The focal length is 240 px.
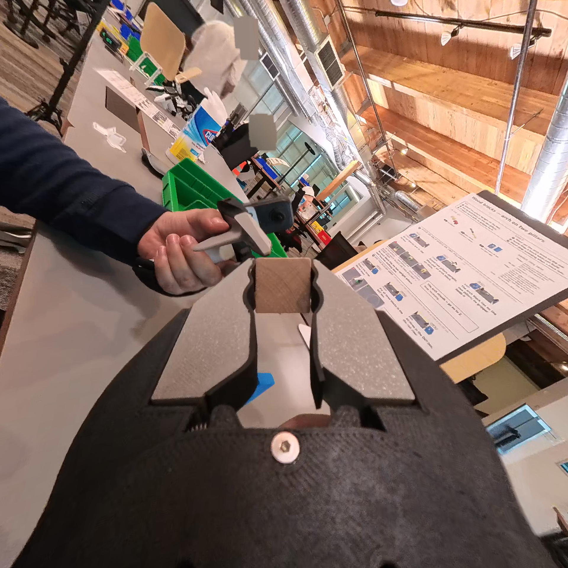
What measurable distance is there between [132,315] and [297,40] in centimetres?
689.2

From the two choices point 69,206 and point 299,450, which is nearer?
point 299,450

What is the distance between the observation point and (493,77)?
2.84 meters

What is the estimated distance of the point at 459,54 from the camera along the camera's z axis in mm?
2965

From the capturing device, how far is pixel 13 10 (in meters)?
2.60

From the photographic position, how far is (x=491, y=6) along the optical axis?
7.678 ft

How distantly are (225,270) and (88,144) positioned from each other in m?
0.46

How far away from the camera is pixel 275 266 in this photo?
12.4cm

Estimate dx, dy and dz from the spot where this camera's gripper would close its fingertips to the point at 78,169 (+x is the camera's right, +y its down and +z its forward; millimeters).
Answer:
(-239, -119, 126)

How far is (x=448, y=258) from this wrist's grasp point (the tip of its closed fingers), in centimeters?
53.2

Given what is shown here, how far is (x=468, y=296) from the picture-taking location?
0.48 m

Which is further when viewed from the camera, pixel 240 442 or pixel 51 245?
pixel 51 245

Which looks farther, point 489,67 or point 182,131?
point 489,67

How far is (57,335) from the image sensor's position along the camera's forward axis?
214 mm

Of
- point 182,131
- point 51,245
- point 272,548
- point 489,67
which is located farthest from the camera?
point 489,67

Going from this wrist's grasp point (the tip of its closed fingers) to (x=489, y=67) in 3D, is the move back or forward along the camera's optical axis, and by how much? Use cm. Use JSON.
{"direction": "forward", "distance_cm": 263.4}

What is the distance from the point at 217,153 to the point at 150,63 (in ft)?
2.05

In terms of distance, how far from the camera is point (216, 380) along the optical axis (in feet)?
0.22

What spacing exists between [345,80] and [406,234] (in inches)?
211.85

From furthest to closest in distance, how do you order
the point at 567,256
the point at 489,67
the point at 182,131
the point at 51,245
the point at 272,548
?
the point at 489,67, the point at 182,131, the point at 567,256, the point at 51,245, the point at 272,548

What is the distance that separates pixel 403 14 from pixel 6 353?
4.95 metres

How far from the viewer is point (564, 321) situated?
4382mm

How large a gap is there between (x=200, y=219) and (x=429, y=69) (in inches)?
189.81

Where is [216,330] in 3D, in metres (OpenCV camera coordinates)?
(-0.024, 0.016, 0.084)

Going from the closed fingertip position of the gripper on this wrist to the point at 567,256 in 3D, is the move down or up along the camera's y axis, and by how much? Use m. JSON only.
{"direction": "up", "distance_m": 0.040}

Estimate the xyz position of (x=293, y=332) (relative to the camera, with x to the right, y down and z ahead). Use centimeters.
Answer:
(2.3, 12.0, 59.6)

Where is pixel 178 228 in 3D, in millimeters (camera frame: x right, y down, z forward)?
(-119, -63, 269)
